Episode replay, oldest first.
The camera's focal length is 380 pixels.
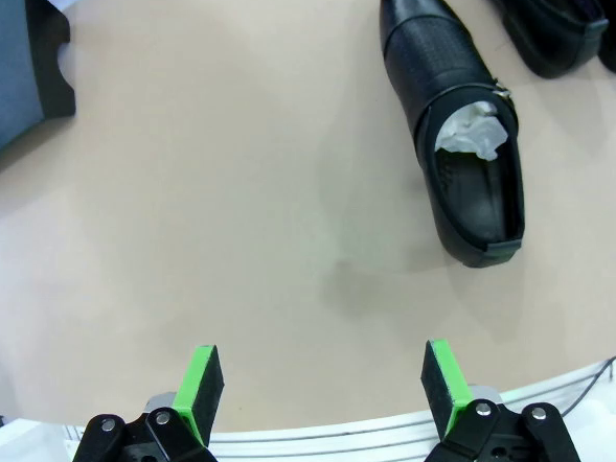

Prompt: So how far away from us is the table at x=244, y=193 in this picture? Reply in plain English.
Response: 0.360 m from the camera.

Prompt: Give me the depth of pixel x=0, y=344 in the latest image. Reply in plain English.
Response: 0.454 m, roughly.

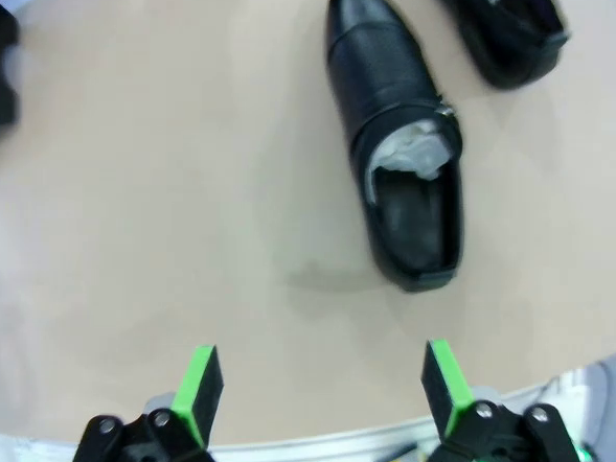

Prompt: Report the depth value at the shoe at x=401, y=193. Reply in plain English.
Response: The depth is 0.291 m.

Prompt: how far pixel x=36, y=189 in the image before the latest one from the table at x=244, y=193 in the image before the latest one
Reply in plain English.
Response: It comes to 0.311 m.

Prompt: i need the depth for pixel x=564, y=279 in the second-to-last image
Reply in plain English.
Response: Pixel x=564, y=279 in the second-to-last image sits about 0.303 m away.

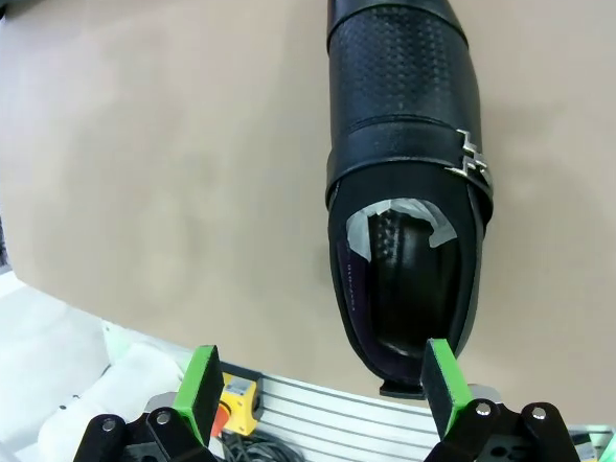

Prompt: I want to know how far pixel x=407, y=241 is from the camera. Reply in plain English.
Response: Depth: 0.178 m.

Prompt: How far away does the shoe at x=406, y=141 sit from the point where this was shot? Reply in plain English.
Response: Approximately 0.157 m.

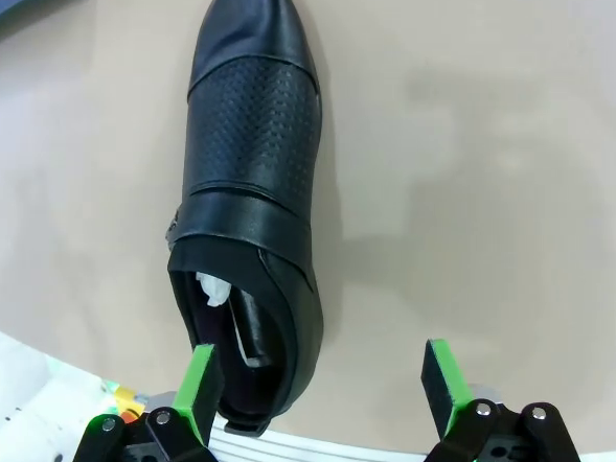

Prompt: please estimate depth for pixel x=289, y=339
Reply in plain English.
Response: The camera is 0.182 m from pixel x=289, y=339.

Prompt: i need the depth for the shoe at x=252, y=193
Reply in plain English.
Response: It's roughly 0.180 m from the lens.

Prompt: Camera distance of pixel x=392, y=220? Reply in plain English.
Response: Maybe 0.239 m.

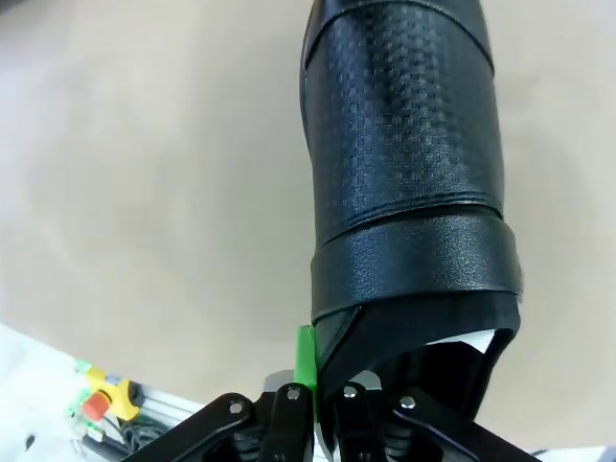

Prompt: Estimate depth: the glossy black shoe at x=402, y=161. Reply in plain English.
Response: The depth is 0.107 m.

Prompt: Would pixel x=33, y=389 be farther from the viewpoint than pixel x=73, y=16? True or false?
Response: True.

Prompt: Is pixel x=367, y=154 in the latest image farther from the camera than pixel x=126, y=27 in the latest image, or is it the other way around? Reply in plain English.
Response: The more distant is pixel x=126, y=27 in the latest image.

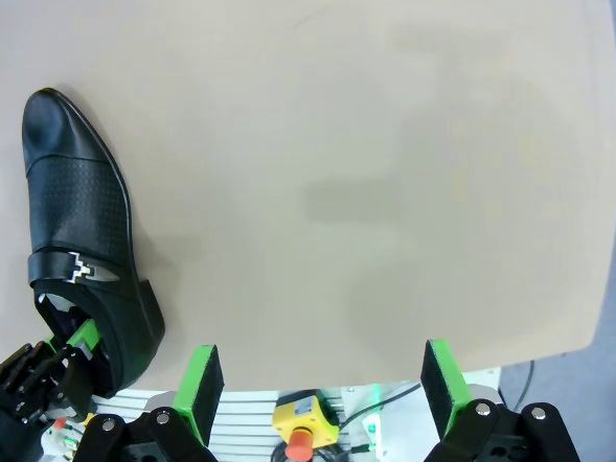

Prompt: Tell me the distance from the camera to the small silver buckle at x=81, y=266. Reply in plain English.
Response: 0.256 m, roughly.

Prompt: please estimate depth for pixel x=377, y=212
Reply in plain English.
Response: 0.293 m, roughly.

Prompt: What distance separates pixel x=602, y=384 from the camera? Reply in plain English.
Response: The depth is 1.387 m.

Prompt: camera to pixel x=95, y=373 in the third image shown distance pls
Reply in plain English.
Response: It's 1.631 m away.

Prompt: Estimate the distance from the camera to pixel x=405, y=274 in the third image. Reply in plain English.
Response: Roughly 0.180 m.

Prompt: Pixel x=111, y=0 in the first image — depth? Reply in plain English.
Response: Looks like 0.387 m.

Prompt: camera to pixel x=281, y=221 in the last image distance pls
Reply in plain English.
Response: Roughly 0.304 m.

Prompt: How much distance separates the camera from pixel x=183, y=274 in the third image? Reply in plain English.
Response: Maybe 0.327 m.

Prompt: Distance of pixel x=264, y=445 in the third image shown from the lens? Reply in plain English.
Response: Around 0.521 m.

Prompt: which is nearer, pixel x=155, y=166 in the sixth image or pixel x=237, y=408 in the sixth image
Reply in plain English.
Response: Pixel x=155, y=166 in the sixth image is in front.

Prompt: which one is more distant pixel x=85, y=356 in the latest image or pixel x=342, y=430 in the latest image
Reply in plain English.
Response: Farther: pixel x=342, y=430 in the latest image

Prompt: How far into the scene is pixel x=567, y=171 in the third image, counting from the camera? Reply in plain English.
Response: The depth is 0.203 m.

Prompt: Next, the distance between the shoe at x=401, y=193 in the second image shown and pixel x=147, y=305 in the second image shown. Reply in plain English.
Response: About 0.258 m.

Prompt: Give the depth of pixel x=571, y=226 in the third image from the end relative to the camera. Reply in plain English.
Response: Pixel x=571, y=226 in the third image from the end sits about 0.207 m away.

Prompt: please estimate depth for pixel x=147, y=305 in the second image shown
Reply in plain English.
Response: 0.346 m.

